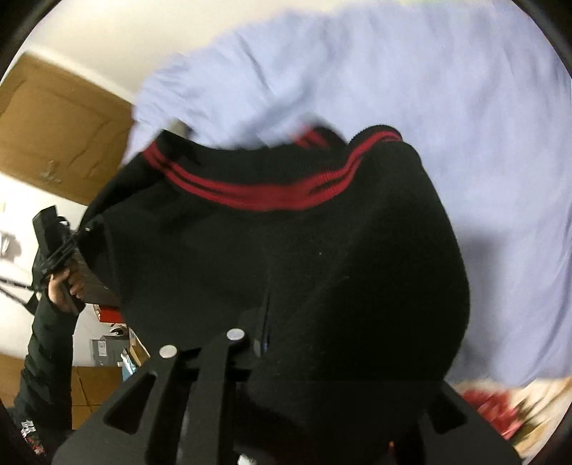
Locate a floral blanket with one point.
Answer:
(500, 411)

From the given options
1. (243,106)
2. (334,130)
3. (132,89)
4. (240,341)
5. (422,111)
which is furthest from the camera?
(132,89)

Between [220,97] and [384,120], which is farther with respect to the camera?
[220,97]

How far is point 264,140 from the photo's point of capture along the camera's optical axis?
0.35m

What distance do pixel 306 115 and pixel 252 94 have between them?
0.17 m

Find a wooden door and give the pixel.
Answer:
(60, 132)

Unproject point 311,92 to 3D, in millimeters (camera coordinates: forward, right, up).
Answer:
(330, 46, 259)

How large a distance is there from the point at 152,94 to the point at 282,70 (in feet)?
2.33

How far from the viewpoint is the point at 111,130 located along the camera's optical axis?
1130mm

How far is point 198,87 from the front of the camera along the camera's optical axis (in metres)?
0.48

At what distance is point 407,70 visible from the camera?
9.06 inches

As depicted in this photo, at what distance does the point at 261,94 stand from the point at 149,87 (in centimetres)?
74.3

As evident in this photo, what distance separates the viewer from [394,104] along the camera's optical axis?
0.24 metres

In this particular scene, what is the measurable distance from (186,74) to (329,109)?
0.61m

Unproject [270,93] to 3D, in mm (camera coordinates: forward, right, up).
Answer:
(384, -31, 298)

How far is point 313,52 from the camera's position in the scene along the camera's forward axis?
0.34 m

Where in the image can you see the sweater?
(321, 268)

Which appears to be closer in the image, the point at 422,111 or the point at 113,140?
the point at 422,111

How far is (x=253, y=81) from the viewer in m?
0.40

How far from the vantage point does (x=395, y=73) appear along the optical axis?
0.24m
